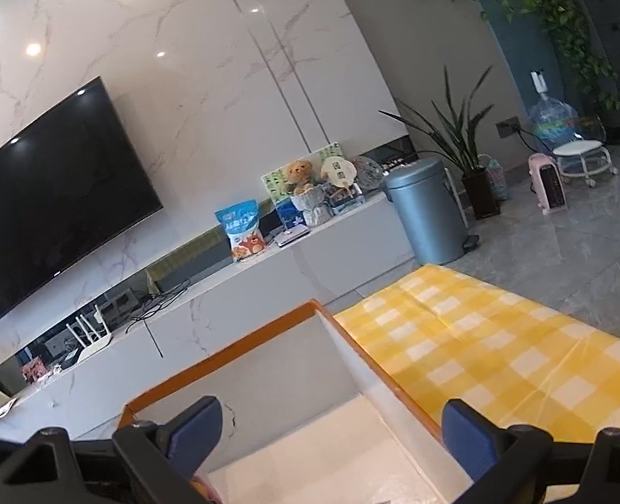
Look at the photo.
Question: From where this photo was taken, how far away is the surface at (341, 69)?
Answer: about 185.3 cm

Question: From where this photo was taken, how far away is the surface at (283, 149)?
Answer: about 187.7 cm

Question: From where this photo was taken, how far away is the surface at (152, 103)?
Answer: about 172.6 cm

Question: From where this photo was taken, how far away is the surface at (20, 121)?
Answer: about 159.8 cm

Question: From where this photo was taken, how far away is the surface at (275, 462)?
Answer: about 35.3 cm

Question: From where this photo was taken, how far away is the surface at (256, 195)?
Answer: about 189.3 cm

